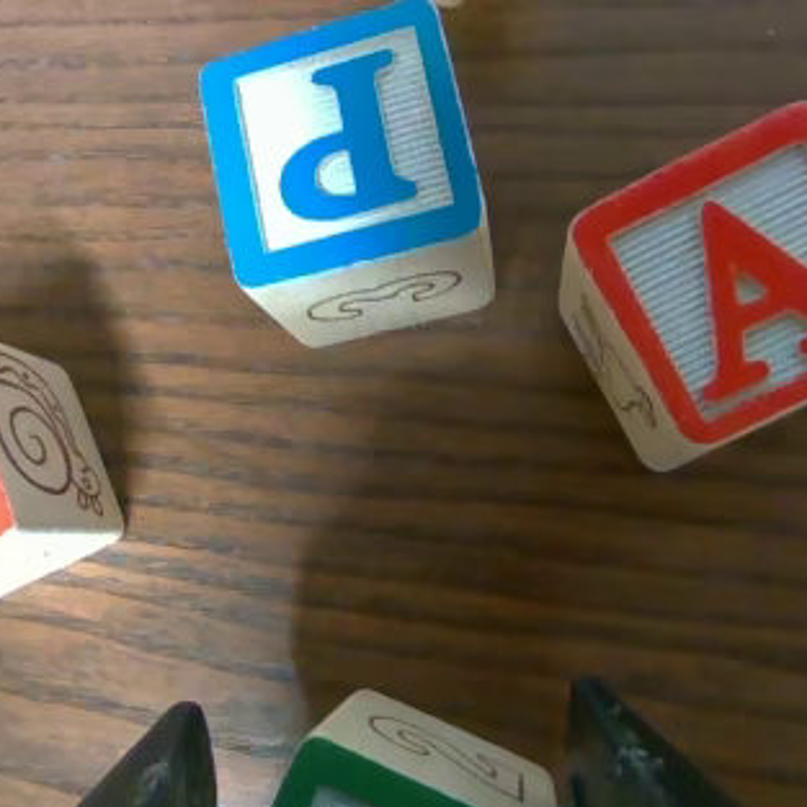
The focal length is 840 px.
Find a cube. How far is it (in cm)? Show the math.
Position in the image: (336, 114)
Opposite edges: (221, 208), (470, 148)
Apparent size = sqrt((470 - 221)**2 + (208 - 148)**2) = 256 px
Actual size ~ 2.9 cm
Depth = focal length * actual size / apparent size = 840 * 2.9 / 256 = 9.5 cm
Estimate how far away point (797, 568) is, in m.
0.110
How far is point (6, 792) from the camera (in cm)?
12.8
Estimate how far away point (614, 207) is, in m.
0.090
